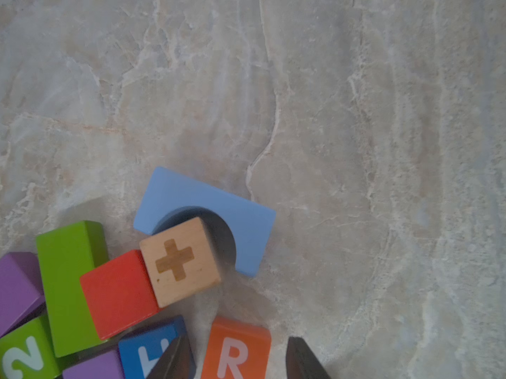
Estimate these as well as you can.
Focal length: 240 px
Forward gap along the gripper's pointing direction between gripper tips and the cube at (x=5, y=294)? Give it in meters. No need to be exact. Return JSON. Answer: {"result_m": 0.03}
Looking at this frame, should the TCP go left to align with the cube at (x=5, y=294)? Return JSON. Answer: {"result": true}
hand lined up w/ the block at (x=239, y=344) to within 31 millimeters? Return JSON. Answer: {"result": true}
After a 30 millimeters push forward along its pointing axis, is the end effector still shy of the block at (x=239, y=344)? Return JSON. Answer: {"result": false}
